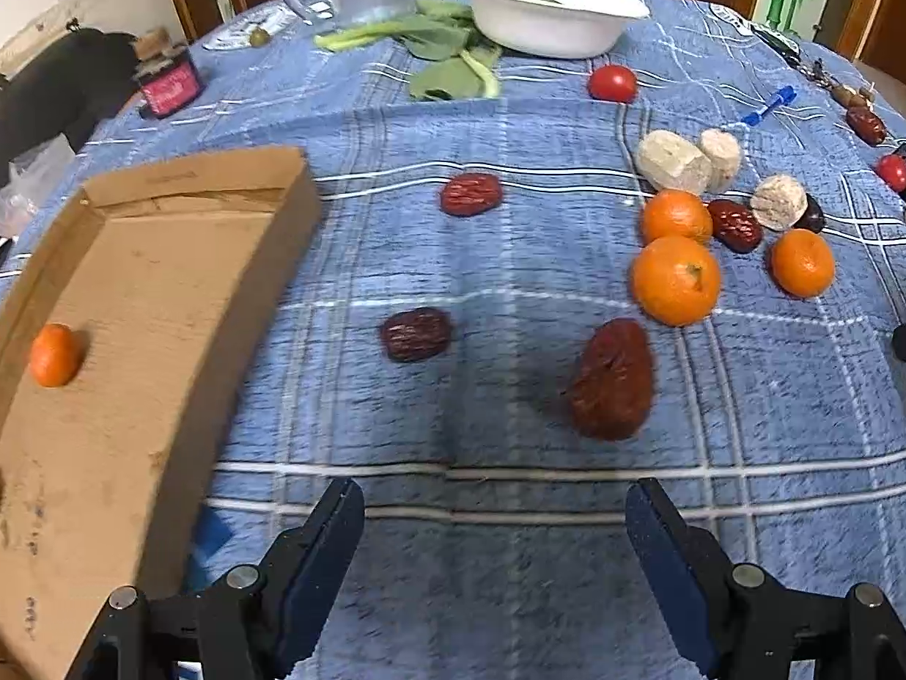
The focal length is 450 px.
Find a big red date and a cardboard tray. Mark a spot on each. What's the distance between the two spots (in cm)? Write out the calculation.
Big red date: pixel (610, 378), depth ≈ 14.0 cm
Cardboard tray: pixel (132, 311), depth ≈ 17.9 cm
Offset across the image ≈ 22.9 cm
Depth offset = 17.9 - 14.0 = 3.9 cm
Total distance = sqrt(offset across the image^2 + depth offset^2) = sqrt(22.9^2 + 3.9^2) = 23.2 cm
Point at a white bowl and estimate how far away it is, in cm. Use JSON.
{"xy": [550, 17], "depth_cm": 23.7}
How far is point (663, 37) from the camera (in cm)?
32.1
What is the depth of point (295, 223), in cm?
17.6
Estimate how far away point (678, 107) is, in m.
0.25
